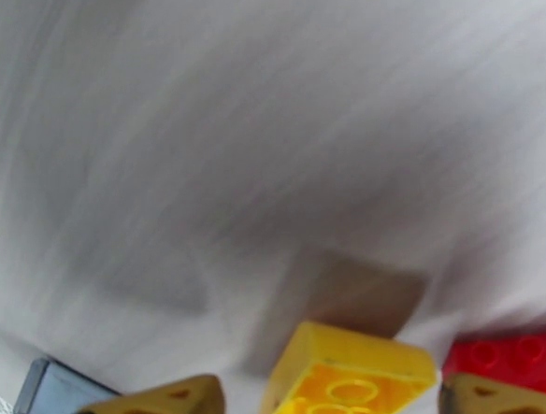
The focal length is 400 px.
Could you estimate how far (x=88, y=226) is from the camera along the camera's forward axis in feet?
0.310

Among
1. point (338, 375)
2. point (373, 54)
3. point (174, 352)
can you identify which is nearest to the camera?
point (373, 54)

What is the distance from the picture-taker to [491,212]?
2.89 inches

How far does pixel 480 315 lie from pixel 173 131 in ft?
0.296

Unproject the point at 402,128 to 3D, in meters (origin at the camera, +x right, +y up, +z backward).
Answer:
(0.023, 0.014, -0.066)

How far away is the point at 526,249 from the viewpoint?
7.8cm

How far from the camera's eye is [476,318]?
3.70 inches

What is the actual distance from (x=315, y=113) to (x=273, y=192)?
0.063ft

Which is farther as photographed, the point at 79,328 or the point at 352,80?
the point at 79,328

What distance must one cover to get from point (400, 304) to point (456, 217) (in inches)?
1.19

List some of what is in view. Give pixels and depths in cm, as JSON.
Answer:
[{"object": "tilted yellow brick", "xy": [342, 384], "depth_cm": 9.1}, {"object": "red brick", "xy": [524, 362], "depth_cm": 8.8}]

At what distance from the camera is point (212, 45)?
6.2 cm

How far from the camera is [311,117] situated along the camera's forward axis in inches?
2.67

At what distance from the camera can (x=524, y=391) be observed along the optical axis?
0.066m

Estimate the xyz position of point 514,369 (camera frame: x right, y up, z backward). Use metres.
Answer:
(0.067, -0.047, -0.087)

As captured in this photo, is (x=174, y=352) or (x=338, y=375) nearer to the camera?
(x=338, y=375)

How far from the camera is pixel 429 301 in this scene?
9.2 cm

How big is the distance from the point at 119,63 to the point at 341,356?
0.075m
